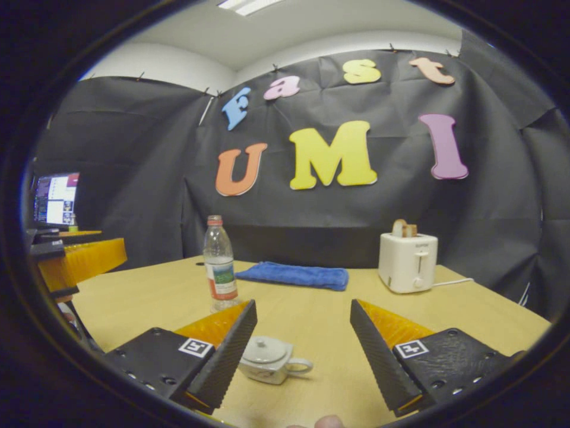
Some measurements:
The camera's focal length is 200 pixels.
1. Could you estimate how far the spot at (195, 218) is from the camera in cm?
124.1
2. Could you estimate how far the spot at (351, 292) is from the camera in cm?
47.1
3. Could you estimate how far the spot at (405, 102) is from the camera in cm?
62.1
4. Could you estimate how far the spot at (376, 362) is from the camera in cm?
6.1
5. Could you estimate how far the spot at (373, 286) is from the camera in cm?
50.0
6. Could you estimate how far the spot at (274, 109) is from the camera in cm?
102.4
